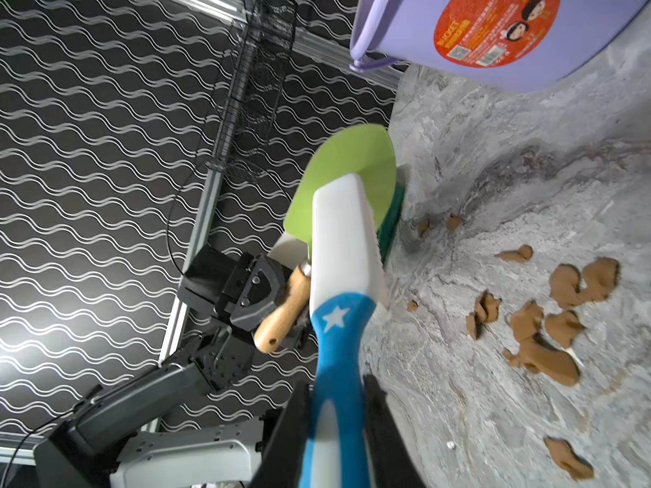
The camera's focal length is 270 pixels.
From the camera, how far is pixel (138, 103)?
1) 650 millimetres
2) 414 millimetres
1) 650 millimetres
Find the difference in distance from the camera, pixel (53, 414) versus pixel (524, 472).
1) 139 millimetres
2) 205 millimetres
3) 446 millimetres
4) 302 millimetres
3) 446 millimetres
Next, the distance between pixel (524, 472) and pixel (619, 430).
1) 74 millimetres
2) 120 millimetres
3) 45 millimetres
1) 74 millimetres
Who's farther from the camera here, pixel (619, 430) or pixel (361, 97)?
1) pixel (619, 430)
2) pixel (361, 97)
2) pixel (361, 97)
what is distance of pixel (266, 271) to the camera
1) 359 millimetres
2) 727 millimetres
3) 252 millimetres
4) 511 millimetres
3) 252 millimetres
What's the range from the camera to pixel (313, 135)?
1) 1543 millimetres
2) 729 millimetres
2) 729 millimetres
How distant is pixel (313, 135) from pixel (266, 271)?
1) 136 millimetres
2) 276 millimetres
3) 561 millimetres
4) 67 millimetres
3) 561 millimetres
